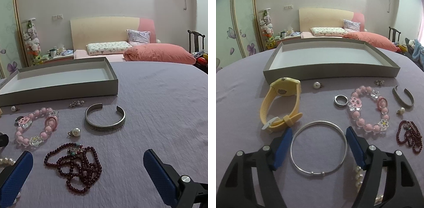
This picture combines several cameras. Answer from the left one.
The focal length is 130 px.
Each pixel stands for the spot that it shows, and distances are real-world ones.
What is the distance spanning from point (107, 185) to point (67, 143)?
0.259 ft

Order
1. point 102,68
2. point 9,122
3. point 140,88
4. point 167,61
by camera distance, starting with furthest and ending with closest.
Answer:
point 167,61 → point 102,68 → point 140,88 → point 9,122

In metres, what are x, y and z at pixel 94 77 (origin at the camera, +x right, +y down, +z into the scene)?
(-0.026, -0.071, 0.359)

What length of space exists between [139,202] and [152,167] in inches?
2.05

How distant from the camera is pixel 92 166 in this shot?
5.54 inches

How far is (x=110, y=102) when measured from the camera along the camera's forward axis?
10.15 inches

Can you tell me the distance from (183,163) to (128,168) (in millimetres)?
74

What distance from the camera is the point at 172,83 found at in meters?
0.33

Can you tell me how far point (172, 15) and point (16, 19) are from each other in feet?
9.19

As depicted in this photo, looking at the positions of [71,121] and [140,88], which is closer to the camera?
[71,121]

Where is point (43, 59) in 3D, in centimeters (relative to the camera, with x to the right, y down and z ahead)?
(-90.7, -70.6, 183.6)

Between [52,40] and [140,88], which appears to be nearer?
[140,88]

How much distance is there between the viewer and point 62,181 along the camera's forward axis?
126 mm

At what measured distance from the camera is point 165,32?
6.986 ft

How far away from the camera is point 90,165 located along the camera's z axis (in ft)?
0.46

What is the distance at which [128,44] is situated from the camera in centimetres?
192.9

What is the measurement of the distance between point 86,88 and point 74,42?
201.6 centimetres

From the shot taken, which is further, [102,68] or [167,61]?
[167,61]

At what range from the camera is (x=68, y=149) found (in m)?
0.16

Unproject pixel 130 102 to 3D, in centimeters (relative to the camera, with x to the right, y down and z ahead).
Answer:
(5.2, -0.4, 25.7)

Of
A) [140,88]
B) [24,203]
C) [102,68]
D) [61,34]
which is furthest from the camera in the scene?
[61,34]

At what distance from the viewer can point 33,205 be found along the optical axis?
0.315 ft

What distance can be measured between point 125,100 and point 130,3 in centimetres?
234.6
